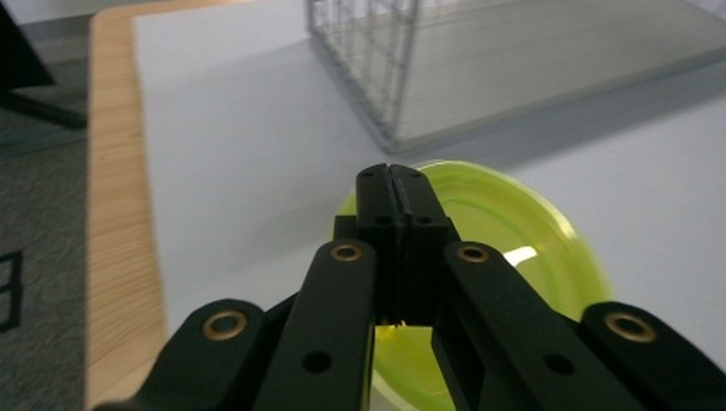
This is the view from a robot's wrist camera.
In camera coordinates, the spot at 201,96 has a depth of 27.8 centimeters.
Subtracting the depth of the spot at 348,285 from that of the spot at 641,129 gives 22.1 centimeters.
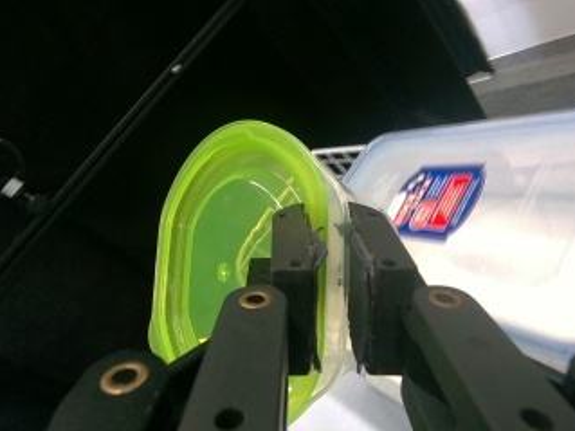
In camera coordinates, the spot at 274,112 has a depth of 139.8 centimeters.
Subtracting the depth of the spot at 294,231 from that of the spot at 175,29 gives 110.2 centimeters.
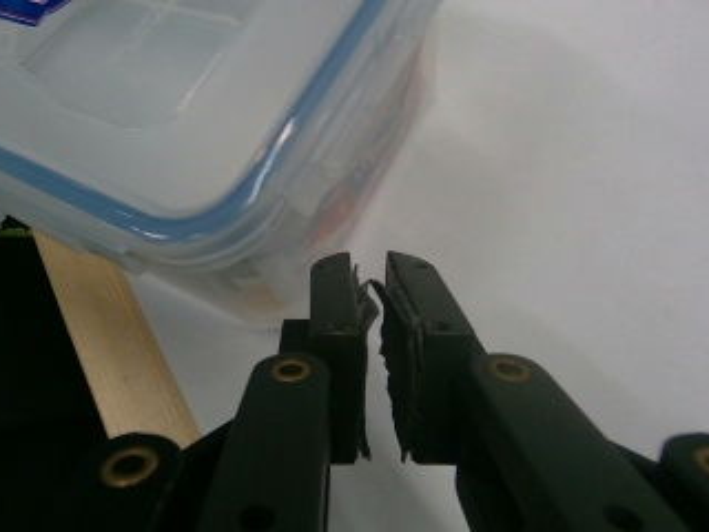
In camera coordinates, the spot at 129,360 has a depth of 16.2 centimeters.
